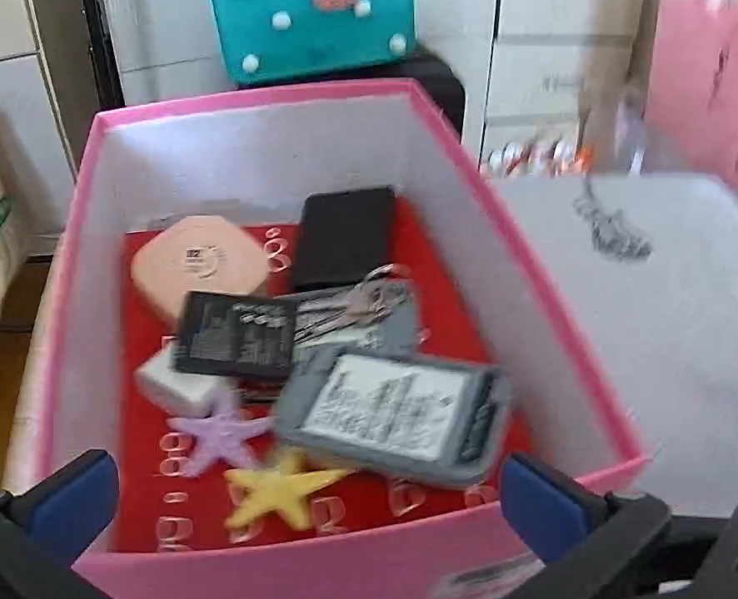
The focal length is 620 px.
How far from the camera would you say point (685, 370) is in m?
0.375

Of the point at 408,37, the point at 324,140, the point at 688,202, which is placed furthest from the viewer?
the point at 408,37

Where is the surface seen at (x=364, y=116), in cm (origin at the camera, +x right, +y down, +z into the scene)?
(-0.2, -12.1, 40.2)

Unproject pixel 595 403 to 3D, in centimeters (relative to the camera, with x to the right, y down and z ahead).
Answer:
(8.8, 3.9, 22.6)

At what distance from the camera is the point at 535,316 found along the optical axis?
27.3 cm

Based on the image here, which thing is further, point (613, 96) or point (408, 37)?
point (613, 96)

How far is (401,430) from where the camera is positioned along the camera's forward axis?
257mm

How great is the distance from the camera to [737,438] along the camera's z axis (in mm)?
337

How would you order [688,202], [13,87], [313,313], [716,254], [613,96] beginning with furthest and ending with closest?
1. [613,96]
2. [13,87]
3. [688,202]
4. [716,254]
5. [313,313]

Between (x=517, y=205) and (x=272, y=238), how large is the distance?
199 mm

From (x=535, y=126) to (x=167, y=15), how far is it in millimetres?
804

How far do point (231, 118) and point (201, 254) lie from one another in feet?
0.299

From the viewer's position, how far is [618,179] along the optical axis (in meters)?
0.527

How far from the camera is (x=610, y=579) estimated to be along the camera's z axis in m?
0.068

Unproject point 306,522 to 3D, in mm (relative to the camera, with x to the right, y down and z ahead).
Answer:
(-26, 100, 265)

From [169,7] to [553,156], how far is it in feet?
2.858

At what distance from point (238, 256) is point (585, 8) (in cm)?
109.0

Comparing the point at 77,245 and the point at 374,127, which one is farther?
the point at 374,127

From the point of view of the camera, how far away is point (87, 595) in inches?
2.44

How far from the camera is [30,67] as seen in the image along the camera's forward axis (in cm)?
104.1

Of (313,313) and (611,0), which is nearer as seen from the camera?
(313,313)

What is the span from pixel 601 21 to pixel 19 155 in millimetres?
1276

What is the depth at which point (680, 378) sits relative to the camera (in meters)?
0.370
